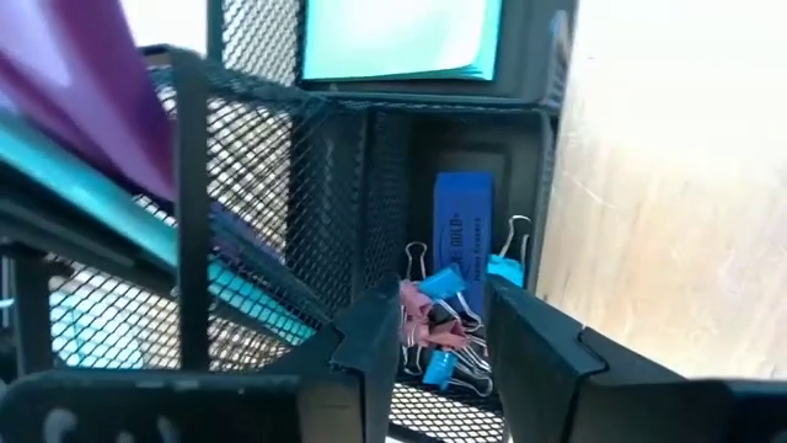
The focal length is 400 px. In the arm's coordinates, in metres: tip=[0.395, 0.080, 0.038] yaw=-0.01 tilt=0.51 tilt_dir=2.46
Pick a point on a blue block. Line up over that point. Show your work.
Blue block: at (464, 228)
Where the gripper would land: (470, 272)
Error right in the image ≈ -0.002 m
Error up in the image ≈ 0.016 m
Image right, in the arm's axes = (cos(yaw), sin(yaw)) = (cos(-0.01), sin(-0.01)) = (1.000, -0.010)
Image up, in the arm's axes = (-sin(yaw), cos(yaw)) = (0.010, 1.000)
Move = error right × image right + error up × image up = -0.002 × (1.000, -0.010) + 0.016 × (0.010, 1.000) = (-0.002, 0.016) m
Goal = tip + move = (0.395, 0.080) + (-0.002, 0.016) = (0.393, 0.096) m
Length of the move = √((-0.002)² + 0.016²) = 0.016 m
Lined up before the move (within 0.02 m)? 0.016 < 0.02, so yes
